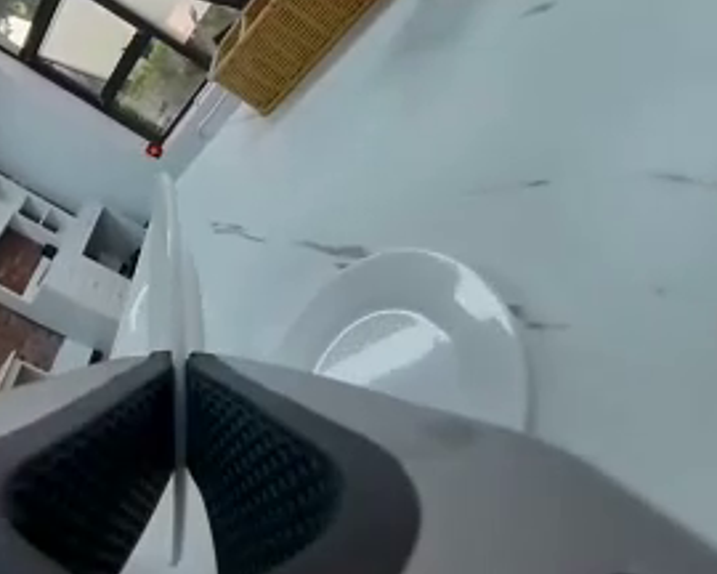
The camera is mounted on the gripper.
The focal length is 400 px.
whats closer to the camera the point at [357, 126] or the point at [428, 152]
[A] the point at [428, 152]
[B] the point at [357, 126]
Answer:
A
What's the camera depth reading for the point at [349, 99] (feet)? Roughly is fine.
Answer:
1 foot
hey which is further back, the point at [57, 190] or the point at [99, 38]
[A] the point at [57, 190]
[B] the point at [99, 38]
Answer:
A
